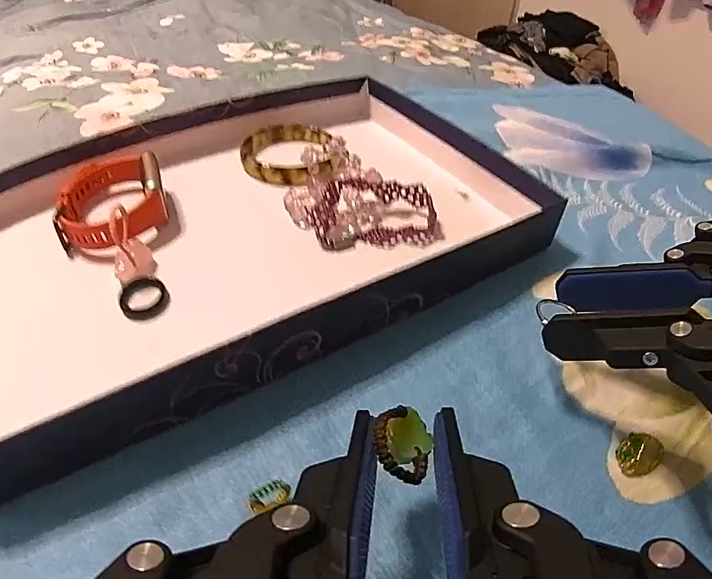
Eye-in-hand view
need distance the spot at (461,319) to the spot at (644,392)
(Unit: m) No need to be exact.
0.09 metres
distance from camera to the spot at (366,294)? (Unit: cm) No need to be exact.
17 centimetres
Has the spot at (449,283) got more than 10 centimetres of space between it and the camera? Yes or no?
yes
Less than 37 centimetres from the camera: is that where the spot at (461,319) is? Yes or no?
yes
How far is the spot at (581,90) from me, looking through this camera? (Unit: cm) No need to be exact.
47 centimetres
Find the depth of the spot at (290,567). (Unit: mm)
71 millimetres
